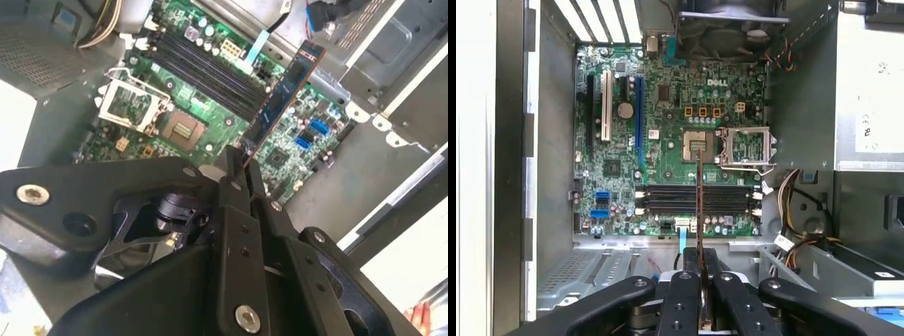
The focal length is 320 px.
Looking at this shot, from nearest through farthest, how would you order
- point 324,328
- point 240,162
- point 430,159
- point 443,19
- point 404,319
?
point 324,328 → point 404,319 → point 240,162 → point 430,159 → point 443,19

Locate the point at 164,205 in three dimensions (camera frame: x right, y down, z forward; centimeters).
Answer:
(-2.0, 1.3, 10.5)

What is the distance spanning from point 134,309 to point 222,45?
288 millimetres

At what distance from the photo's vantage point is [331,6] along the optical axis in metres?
0.248

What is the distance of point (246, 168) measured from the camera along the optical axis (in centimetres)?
14.8

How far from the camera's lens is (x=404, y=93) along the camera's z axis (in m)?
0.195

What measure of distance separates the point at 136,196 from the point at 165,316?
3.8cm

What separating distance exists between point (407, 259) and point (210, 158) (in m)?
0.347

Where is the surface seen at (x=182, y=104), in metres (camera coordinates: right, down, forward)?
(-0.046, -0.070, 0.350)

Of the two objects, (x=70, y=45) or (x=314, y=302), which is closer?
(x=314, y=302)

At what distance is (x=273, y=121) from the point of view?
0.144 meters

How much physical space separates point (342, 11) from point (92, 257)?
0.825ft

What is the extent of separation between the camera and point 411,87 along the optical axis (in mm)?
193

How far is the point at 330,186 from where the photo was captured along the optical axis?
33.5 cm

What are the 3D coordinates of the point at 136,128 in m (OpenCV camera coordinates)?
(-0.098, -0.044, 0.354)

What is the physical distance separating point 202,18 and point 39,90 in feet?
0.533

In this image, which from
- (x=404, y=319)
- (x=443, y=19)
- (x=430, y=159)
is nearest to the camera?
(x=404, y=319)

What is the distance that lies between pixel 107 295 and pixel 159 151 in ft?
1.035

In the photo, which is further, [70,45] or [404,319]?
[70,45]

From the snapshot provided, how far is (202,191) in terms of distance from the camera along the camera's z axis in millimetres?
114

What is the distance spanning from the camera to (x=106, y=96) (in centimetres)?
32.4

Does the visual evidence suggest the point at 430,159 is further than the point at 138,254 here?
No

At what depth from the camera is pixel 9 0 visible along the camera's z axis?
0.288 m
